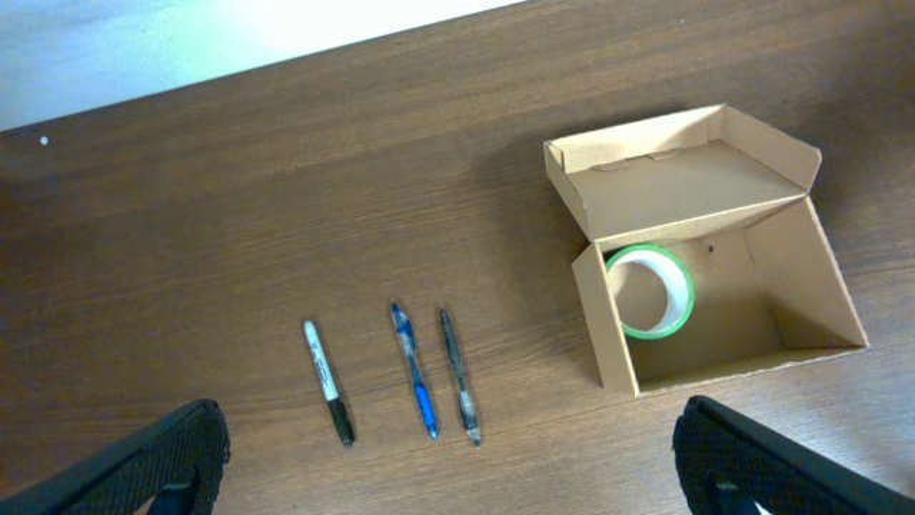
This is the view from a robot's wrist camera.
Say the green tape roll seen at column 649, row 256 is blown rightward. Does it drift toward the edge or the middle of the image?
=> the edge
Should the gripper head left in the camera's view if it wants to get sideways closer to the blue pen seen at column 402, row 321?
=> yes
If a robot used the green tape roll seen at column 649, row 256's position as its estimate of where the blue pen seen at column 402, row 321 is, which way would that estimate be off in the image, left or right?
=> right
